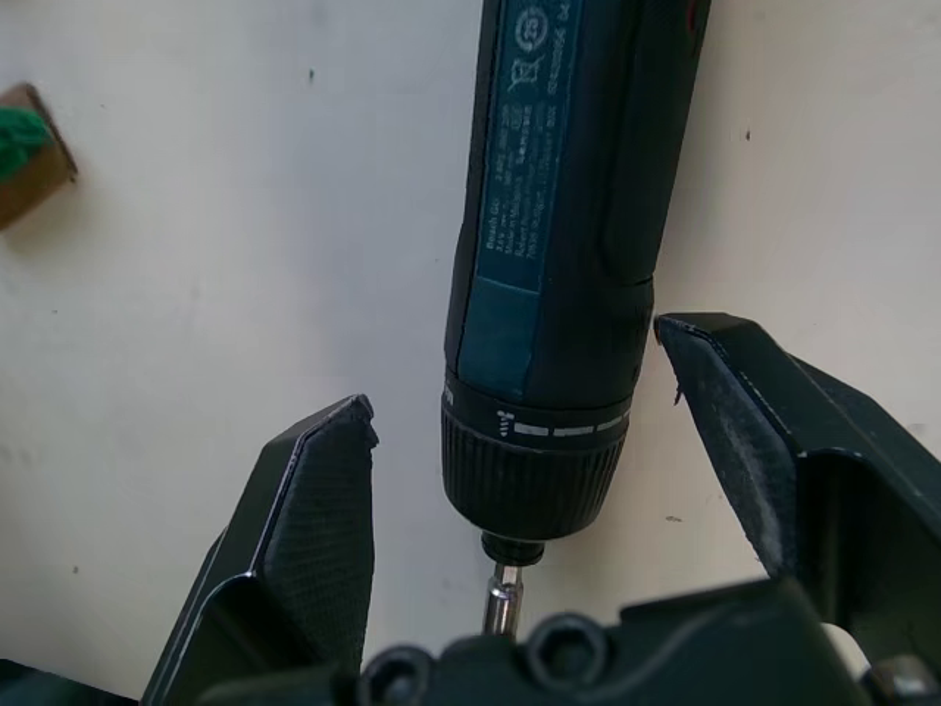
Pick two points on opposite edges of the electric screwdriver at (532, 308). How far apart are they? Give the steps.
True span ~ 3.8 cm
Opposite edges: (451, 299), (650, 322)
Span in pixels = sqrt((650 - 451)**2 + (322 - 299)**2) = 200 px
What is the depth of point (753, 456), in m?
0.071
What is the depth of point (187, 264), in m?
0.168
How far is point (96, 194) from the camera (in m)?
0.167
